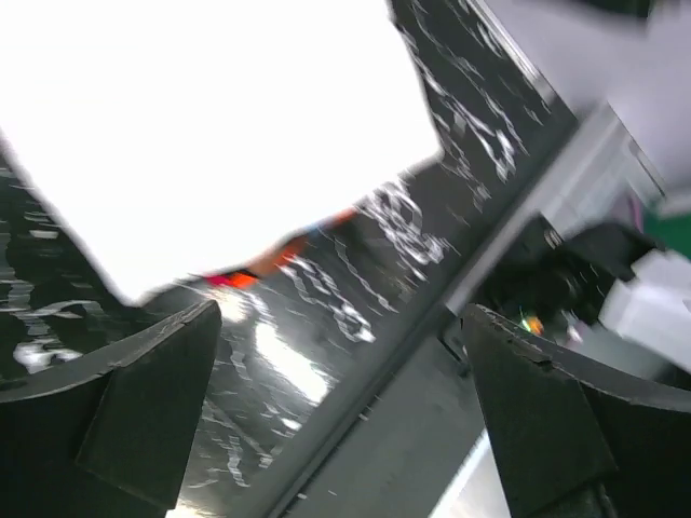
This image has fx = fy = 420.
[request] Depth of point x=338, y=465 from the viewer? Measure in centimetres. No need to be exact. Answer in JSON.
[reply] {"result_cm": 38}
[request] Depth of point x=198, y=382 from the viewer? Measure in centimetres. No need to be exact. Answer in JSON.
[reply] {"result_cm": 13}
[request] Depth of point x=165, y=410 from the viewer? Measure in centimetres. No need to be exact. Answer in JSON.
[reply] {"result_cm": 11}
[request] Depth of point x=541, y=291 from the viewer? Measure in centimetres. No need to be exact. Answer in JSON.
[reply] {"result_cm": 36}
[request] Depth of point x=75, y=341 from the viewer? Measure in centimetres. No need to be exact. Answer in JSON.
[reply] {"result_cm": 32}
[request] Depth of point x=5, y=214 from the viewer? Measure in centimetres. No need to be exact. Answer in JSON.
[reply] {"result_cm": 31}
